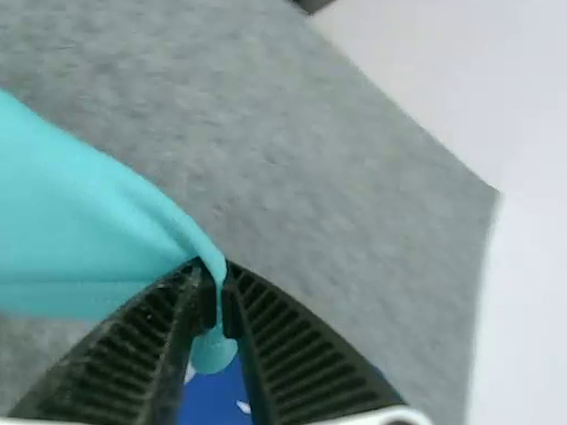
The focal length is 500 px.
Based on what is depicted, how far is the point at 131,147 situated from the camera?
31.3 cm

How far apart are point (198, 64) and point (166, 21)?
0.117ft

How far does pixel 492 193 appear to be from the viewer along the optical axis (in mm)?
615

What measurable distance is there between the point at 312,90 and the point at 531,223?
325 mm

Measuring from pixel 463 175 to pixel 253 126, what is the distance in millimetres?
298

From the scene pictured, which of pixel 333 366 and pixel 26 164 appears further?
pixel 26 164

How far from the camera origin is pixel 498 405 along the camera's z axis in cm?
53.1

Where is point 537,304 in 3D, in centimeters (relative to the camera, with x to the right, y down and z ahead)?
(26.8, 9.7, 54.8)

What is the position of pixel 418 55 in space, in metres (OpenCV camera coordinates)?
(0.236, -0.277, 0.897)

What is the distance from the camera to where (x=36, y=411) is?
81mm

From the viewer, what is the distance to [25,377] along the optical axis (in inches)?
9.72

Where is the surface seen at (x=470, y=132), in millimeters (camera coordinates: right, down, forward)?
(264, -113, 724)

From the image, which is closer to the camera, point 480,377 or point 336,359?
point 336,359

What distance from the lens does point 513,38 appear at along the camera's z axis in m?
0.735

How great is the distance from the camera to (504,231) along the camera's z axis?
2.016 ft

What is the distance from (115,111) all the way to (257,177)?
116 mm

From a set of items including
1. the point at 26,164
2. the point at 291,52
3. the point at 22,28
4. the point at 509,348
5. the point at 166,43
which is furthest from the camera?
the point at 509,348

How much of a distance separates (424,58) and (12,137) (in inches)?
32.90

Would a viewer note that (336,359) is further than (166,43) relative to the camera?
No

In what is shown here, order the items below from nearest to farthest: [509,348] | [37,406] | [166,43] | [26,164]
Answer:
[37,406] < [26,164] < [166,43] < [509,348]

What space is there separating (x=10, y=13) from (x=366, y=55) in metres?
0.848

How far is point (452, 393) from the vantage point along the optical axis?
0.505m

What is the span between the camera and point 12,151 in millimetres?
146
